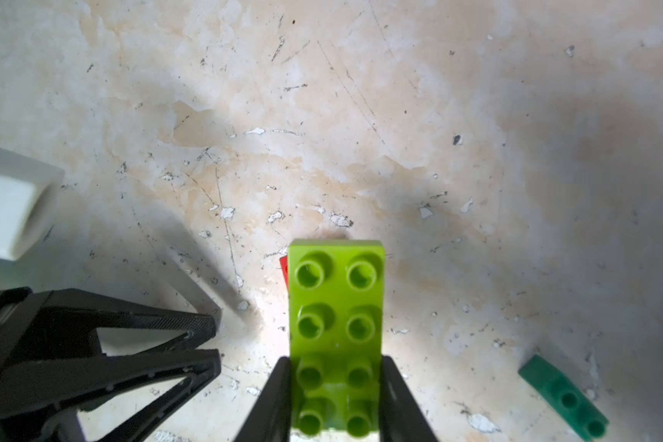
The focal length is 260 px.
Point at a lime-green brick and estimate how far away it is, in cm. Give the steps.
Location: (335, 270)
Edges: (334, 429), (336, 240)
Span in the image = √((336 - 334)² + (429 - 240)²) = 189 px
Real span ≈ 5.9 cm
Depth = focal length × real span / span in the image = 260 × 5.9 / 189 = 8.1 cm
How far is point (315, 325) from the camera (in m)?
0.084
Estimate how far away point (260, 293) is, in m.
0.168
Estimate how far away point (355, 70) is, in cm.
16.6
